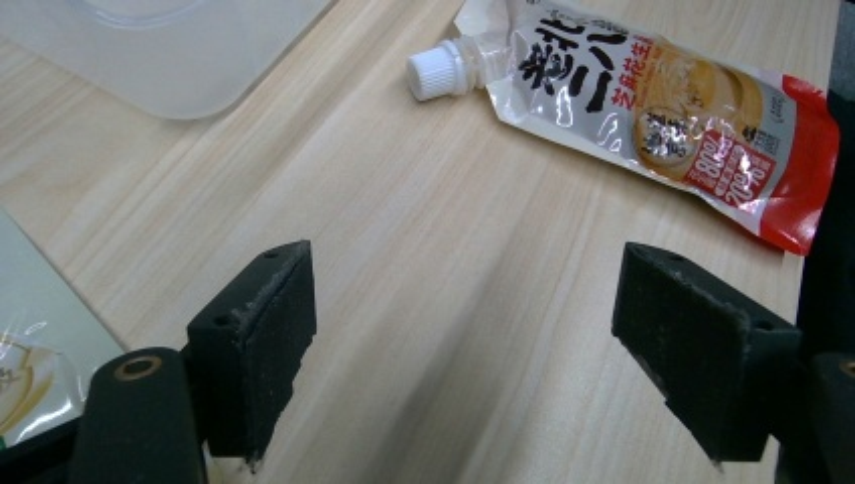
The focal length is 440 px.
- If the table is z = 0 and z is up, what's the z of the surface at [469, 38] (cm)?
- Its height is 1.6 centimetres.
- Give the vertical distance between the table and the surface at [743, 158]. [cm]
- Its height is 1.6 centimetres.
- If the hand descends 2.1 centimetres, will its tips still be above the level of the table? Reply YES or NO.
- YES
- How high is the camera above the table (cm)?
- It's 14.0 centimetres up.
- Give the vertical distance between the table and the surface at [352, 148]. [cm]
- It's 0.0 centimetres up.
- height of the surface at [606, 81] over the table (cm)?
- Its height is 1.9 centimetres.
